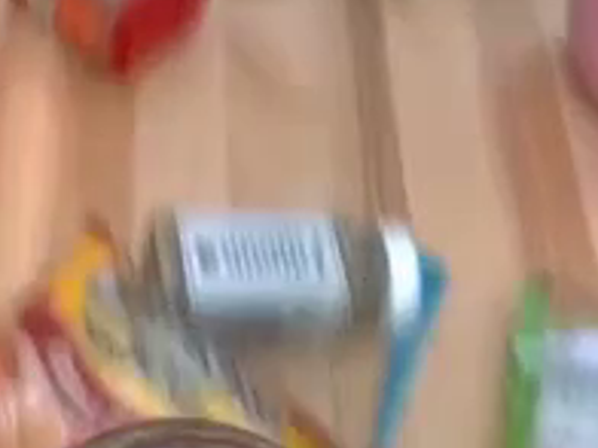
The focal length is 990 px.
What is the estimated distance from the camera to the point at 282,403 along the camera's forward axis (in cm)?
40.8

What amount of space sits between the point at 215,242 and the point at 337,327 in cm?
6.6

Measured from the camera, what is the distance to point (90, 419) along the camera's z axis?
33.7 centimetres

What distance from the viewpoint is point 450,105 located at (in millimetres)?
544

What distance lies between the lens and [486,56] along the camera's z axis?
57.4cm

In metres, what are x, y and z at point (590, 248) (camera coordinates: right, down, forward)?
(0.134, 0.014, 0.509)

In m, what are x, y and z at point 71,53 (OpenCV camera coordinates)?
(-0.115, -0.086, 0.501)

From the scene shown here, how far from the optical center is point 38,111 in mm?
472

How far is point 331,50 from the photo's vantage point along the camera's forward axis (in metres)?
0.55

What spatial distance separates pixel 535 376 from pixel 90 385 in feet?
0.62

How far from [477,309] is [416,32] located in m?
0.18

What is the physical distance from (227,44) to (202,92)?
3.9 centimetres

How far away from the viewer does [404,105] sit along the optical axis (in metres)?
0.54

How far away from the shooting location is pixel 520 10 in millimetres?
605

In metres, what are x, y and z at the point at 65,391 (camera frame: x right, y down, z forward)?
(-0.082, 0.059, 0.340)

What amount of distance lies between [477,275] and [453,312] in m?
0.03

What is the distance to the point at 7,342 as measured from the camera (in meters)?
0.35
